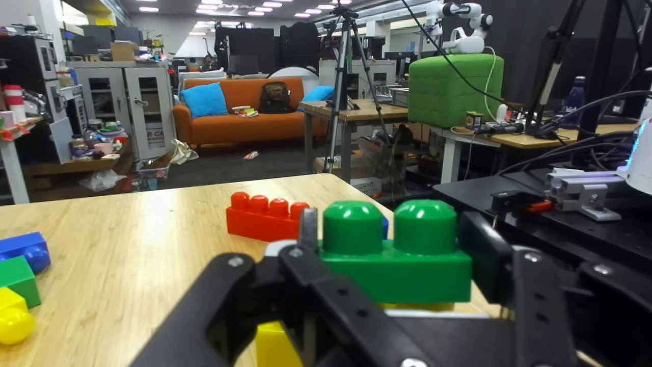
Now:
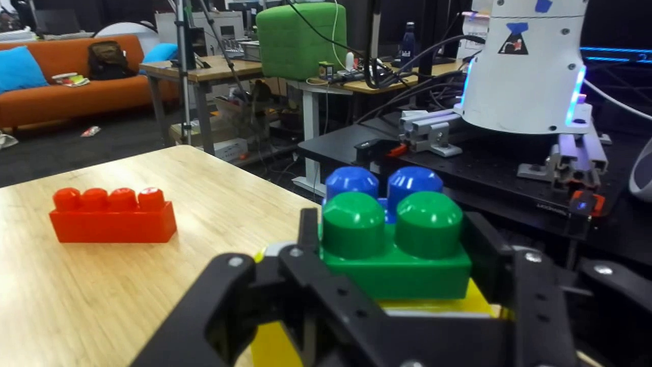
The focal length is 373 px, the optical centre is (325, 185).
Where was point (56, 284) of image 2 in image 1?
hidden
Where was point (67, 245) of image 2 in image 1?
[232, 236]
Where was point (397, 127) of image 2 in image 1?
[543, 183]
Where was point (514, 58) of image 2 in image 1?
out of view
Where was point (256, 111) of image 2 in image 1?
[396, 153]
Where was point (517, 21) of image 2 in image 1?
out of view
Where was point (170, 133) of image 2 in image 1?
[314, 165]
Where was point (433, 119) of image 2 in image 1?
[588, 179]
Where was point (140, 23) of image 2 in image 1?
[305, 68]
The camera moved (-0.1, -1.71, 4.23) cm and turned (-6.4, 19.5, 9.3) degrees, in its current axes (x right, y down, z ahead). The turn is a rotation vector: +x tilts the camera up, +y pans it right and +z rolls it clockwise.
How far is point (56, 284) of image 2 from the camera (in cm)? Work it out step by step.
Same point in image 1: hidden, so can't triangulate
Depth ≈ 36.8 cm
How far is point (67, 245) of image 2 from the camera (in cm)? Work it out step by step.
Same point in image 1: (232, 236)
Lens distortion: small
Corrected for the turn = (232, 236) rotated by (6.4, -19.5, -9.3) degrees = (89, 226)
Parallax in x = 89 − 67 = 22 px
Pixels from centre = 89 − 325 = -236 px
Depth = (focal length × move right − pixels from centre × move ahead) ÷ parallax = (373 × (-0.1) − (-236) × 4.23) ÷ 22 = (-37.3 − (-998.28)) ÷ 22 = 960.98 ÷ 22 = 43.7 cm
